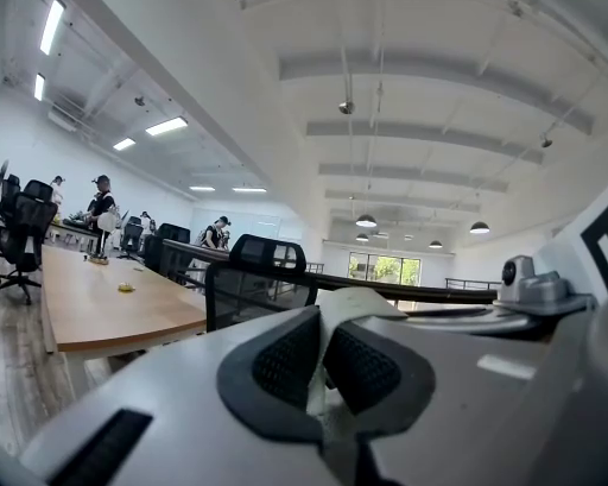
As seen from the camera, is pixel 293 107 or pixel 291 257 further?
pixel 293 107

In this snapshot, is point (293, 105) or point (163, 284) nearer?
point (163, 284)

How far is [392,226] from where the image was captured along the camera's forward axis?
18.645 ft

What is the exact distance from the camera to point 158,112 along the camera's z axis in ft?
8.810

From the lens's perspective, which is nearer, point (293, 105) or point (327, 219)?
point (293, 105)

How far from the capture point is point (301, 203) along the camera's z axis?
164.07 inches

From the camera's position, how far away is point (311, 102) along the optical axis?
2.644m

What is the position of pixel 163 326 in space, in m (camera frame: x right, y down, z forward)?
(-0.496, 0.307, 0.533)

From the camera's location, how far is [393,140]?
122.86 inches

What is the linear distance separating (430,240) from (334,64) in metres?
5.901

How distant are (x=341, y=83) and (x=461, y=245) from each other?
621.0cm

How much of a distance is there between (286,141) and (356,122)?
1.526 metres

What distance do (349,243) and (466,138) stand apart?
174.77 inches

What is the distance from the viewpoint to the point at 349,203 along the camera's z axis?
573.1 centimetres

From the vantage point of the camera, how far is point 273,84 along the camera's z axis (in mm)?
2001

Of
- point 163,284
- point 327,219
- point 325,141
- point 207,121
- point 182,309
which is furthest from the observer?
point 327,219

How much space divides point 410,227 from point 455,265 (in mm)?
2129

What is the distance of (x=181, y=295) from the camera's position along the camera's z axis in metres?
0.917

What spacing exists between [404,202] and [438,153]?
78.84 inches

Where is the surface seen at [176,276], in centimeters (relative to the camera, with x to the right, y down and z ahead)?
(-102.6, 29.0, 130.0)

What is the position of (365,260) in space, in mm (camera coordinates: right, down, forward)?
(2011, 615, 5768)

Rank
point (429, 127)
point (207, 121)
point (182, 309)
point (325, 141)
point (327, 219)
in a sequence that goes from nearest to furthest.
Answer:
1. point (182, 309)
2. point (207, 121)
3. point (429, 127)
4. point (325, 141)
5. point (327, 219)

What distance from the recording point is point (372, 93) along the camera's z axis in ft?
7.217
